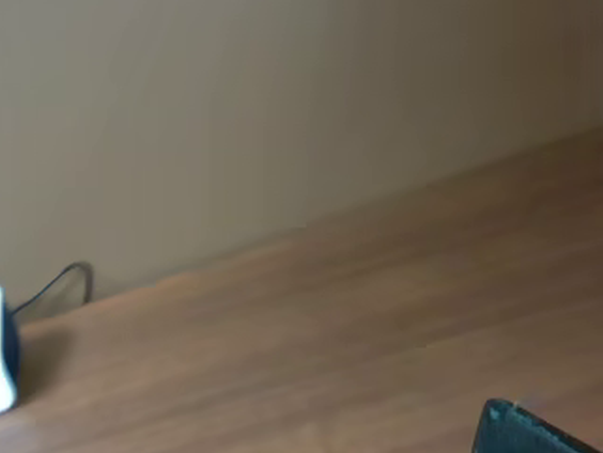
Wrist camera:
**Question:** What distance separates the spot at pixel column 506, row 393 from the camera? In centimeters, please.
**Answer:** 48.5 centimetres.

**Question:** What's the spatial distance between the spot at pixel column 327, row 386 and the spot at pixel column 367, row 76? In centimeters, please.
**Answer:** Close to 34.7 centimetres.

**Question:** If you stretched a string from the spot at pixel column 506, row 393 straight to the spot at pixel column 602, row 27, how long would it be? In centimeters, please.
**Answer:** Best guess: 47.1 centimetres.

